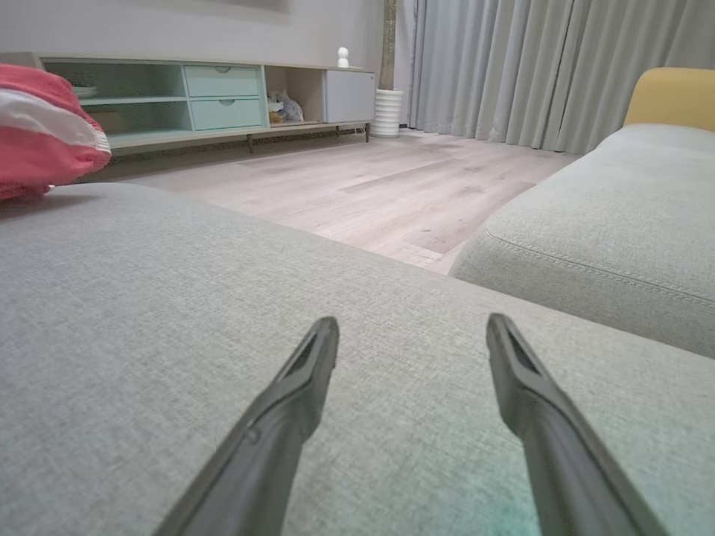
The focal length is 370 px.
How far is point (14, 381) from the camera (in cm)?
12.2
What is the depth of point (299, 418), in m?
0.077
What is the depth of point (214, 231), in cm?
26.7
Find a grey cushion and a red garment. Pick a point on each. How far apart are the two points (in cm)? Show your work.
Grey cushion: at (126, 300), depth ≈ 17.0 cm
Red garment: at (17, 142), depth ≈ 25.9 cm
Difference in the image plane ≈ 19.8 cm
Depth difference = 25.9 - 17.0 = 8.9 cm
Straight-line distance = sqrt(difference in the image plane^2 + depth difference^2) = sqrt(19.8^2 + 8.9^2) = 21.7 cm
